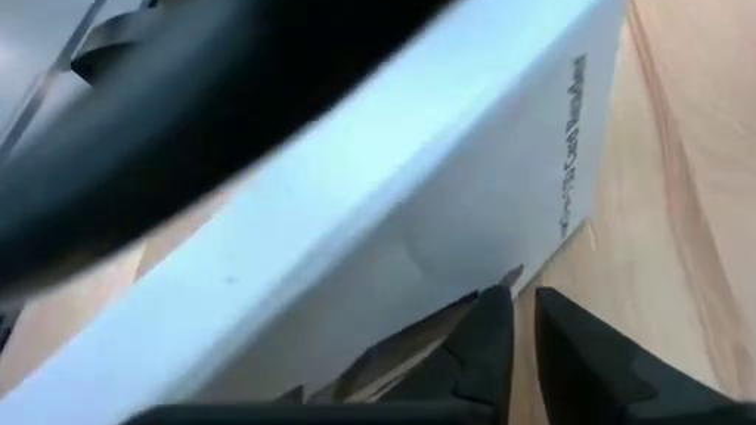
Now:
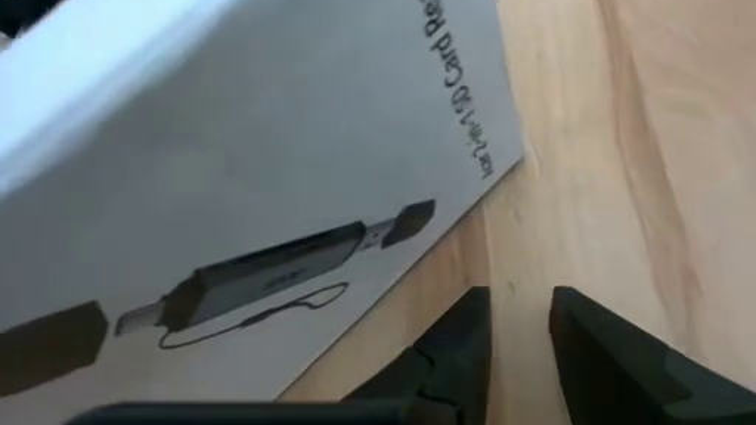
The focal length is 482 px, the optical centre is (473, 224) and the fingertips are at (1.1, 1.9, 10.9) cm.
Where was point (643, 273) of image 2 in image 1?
[694, 342]
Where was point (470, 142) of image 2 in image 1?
[562, 211]
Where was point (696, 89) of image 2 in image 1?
[743, 174]
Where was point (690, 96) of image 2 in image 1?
[738, 181]
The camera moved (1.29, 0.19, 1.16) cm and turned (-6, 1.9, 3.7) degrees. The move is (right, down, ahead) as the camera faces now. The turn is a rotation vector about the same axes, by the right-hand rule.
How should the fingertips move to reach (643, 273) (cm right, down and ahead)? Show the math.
Match in image 1: (694, 342)
Lens distortion: small
With the camera's turn undone = (694, 342) rotated by (6, -1.9, -3.7) degrees = (676, 275)
Disparity in x = 676 - 643 = 33 px
Pixels from centre = 676 - 473 = 203 px
Depth = (focal length * move right - pixels from centre * move ahead) / disparity = (482 * 1.29 - 203 * 1.16) / 33 = (621.78 - 235.48) / 33 = 386.3 / 33 = 11.7 cm
Right of the camera = (x - centre x) * depth / focal length = (643 - 473) * 11.7 / 482 = 4.1 cm
Down from the camera = (y - centre y) * depth / focal length = (273 - 224) * 11.7 / 482 = 1.2 cm
From the fingertips = (right, down, depth) - fingertips = (4.1, 1.2, 11.7) - (1.1, 1.9, 10.9) = (3.0, -0.7, 0.8) cm
Would the fingertips close on that exact spot? maybe
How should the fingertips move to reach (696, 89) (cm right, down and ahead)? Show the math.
Match in image 1: (743, 174)
Lens distortion: small
With the camera's turn undone = (743, 174) rotated by (6, -1.9, -3.7) degrees = (722, 107)
Disparity in x = 722 - 696 = 26 px
Pixels from centre = 722 - 473 = 249 px
Depth = (focal length * move right - pixels from centre * move ahead) / disparity = (482 * 1.29 - 249 * 1.16) / 26 = (621.78 - 288.84) / 26 = 332.94 / 26 = 12.8 cm
Right of the camera = (x - centre x) * depth / focal length = (696 - 473) * 12.8 / 482 = 5.9 cm
Down from the camera = (y - centre y) * depth / focal length = (89 - 224) * 12.8 / 482 = -3.6 cm
From the fingertips = (right, down, depth) - fingertips = (5.9, -3.6, 12.8) - (1.1, 1.9, 10.9) = (4.8, -5.5, 1.9) cm
Would the fingertips close on that exact spot? no
